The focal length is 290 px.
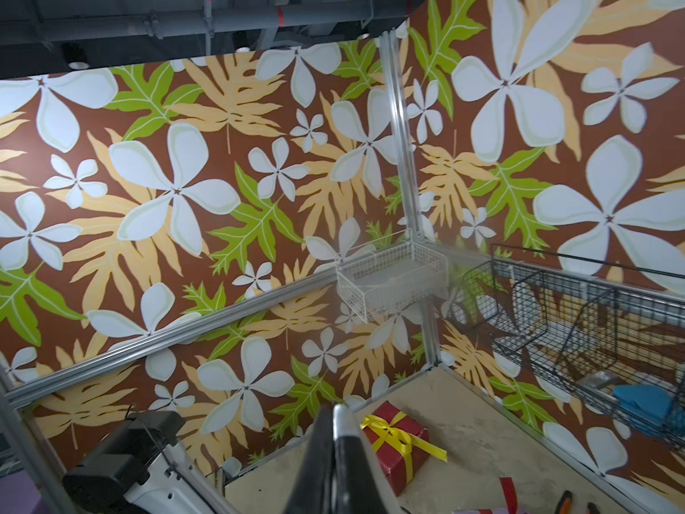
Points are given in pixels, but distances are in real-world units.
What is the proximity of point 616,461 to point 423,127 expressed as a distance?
2.538 feet

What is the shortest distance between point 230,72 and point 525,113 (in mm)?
600

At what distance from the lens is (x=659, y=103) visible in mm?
375

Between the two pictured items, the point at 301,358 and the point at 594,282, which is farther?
the point at 301,358

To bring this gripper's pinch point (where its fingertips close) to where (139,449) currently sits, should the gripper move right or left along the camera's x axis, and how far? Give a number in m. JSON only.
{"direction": "left", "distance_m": 0.257}

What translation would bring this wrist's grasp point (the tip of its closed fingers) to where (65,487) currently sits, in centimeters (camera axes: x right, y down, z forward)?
(-34.1, 21.6, 24.9)

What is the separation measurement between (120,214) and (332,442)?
0.703 meters

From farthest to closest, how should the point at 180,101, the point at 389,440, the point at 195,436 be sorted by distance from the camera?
the point at 195,436, the point at 389,440, the point at 180,101

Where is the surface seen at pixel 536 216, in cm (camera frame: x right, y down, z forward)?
(36.5, -7.2, 56.2)

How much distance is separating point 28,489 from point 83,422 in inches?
10.98

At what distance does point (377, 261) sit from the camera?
33.53 inches

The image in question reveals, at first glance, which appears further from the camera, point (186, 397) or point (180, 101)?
point (186, 397)

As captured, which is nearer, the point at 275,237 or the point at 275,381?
the point at 275,237

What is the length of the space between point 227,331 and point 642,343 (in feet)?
2.647

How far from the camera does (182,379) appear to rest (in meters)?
0.699

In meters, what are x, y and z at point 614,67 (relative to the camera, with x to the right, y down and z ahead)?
(0.363, -0.236, 0.400)

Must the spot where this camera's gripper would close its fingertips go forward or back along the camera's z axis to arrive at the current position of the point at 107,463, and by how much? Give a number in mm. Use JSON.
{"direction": "forward", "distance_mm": 233}

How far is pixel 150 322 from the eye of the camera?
645 millimetres

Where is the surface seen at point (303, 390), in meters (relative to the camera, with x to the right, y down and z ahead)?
(-0.117, 0.371, 0.855)

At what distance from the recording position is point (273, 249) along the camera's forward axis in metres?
0.739

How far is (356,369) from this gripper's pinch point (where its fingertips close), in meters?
0.875

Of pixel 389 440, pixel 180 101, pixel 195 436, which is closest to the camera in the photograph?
pixel 180 101

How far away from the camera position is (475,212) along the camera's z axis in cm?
69.1

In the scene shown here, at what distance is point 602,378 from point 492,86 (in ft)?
1.631

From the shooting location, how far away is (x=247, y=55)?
638 mm

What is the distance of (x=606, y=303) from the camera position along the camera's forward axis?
0.476m

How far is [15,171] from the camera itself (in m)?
0.506
